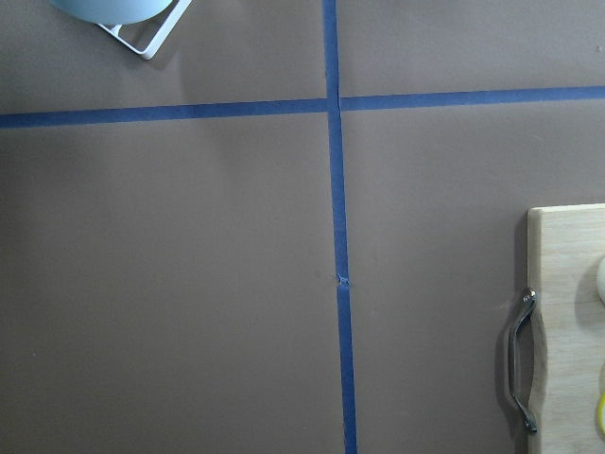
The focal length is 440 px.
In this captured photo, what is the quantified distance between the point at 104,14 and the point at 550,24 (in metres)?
0.31

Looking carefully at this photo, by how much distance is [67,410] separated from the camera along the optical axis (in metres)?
0.33

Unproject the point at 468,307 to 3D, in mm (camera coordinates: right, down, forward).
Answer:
(130, 61, 345)

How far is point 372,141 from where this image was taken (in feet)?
1.08

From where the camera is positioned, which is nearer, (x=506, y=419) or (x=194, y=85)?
(x=194, y=85)

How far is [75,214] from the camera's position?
321mm

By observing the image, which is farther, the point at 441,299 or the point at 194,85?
the point at 441,299

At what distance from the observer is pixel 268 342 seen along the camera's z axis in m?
0.34

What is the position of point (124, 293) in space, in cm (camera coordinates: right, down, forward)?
(-13.3, 4.8, 32.8)

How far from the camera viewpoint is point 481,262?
343mm

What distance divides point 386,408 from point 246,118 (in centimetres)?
24.9

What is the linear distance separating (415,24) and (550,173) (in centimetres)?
15.4

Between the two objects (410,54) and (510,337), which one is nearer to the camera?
(410,54)

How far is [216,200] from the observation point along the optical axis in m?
0.33

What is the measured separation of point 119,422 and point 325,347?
16.8cm

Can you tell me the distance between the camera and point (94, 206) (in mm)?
321

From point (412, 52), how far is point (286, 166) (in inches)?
4.95

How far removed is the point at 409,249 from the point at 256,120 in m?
0.15

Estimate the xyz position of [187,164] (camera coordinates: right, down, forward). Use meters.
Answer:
(-0.085, -0.048, 0.323)

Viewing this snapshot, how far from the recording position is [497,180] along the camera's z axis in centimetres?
33.8

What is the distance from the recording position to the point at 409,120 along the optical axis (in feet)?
1.08
